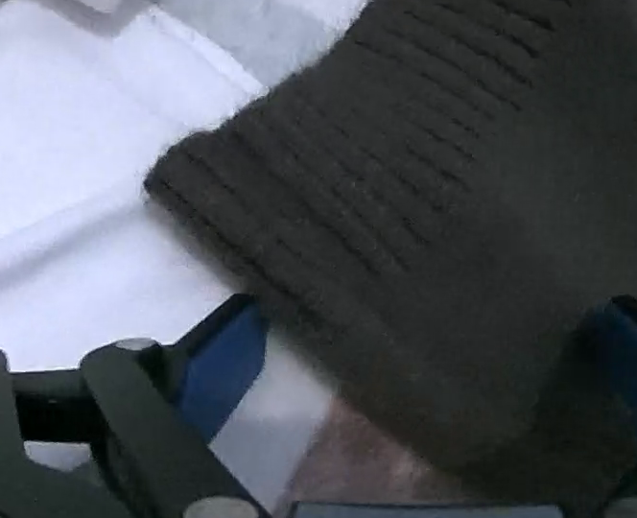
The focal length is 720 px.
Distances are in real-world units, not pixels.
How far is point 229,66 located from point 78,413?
0.112 meters

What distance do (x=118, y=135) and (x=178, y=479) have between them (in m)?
0.116

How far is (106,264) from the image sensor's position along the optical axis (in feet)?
0.531

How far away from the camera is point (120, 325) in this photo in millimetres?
158

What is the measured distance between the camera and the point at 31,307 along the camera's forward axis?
156mm

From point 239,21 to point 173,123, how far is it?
36 millimetres

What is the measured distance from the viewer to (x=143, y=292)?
162mm

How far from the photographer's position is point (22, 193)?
164mm

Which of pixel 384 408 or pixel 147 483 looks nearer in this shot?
pixel 147 483

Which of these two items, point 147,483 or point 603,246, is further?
point 603,246

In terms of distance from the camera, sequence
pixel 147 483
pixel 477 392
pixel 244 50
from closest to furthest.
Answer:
1. pixel 147 483
2. pixel 477 392
3. pixel 244 50

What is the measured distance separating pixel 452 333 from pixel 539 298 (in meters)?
0.022

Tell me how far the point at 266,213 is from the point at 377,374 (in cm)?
4.3

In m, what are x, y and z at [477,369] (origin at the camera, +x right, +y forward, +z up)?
(0.034, 0.156, -0.025)

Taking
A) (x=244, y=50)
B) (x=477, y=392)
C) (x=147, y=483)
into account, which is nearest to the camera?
(x=147, y=483)

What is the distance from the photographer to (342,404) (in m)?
0.160

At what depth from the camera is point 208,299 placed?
0.163 meters

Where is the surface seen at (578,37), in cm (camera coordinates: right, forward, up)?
(6.8, 17.3, 5.7)

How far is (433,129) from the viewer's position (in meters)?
0.169

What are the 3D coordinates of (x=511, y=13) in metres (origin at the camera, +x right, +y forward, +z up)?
(0.051, 0.177, 0.065)

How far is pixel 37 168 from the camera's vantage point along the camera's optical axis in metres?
0.166

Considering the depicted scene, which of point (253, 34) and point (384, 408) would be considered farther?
point (253, 34)

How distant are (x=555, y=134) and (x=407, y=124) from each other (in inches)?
1.53
